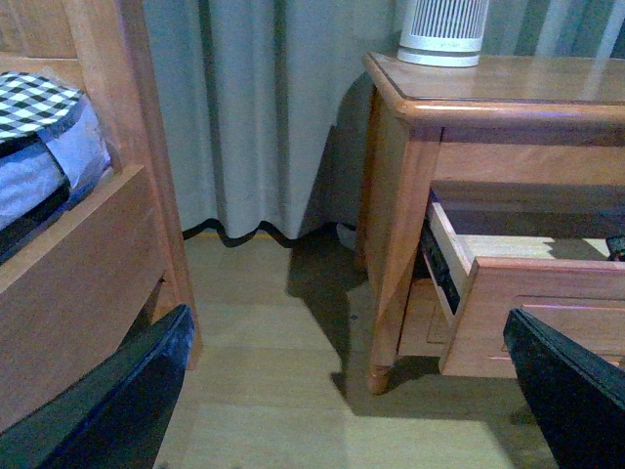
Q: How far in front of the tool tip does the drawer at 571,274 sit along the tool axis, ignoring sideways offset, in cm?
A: 16.5
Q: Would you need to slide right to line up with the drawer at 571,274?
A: yes
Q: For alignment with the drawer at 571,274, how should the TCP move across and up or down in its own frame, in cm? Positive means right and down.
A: (19.0, 10.1)
